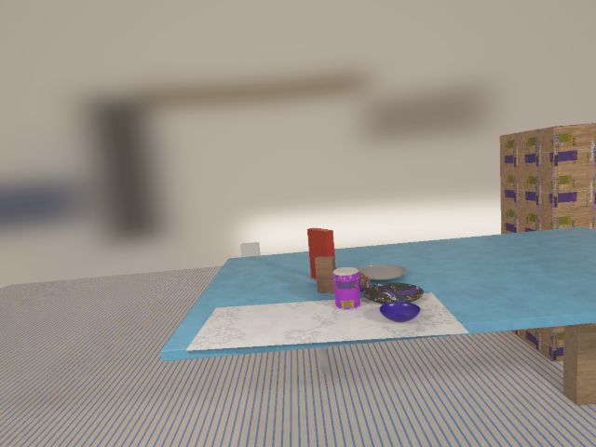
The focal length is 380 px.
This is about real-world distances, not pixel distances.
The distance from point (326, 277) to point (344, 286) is 17.5cm.
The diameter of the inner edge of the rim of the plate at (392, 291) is 17.7cm.
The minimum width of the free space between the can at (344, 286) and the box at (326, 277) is 9.0cm.
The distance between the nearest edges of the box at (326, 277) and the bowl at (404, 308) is 24.1cm.
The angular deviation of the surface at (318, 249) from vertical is 0°.
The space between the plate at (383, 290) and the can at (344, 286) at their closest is 2.4cm.
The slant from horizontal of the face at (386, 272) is 2°.
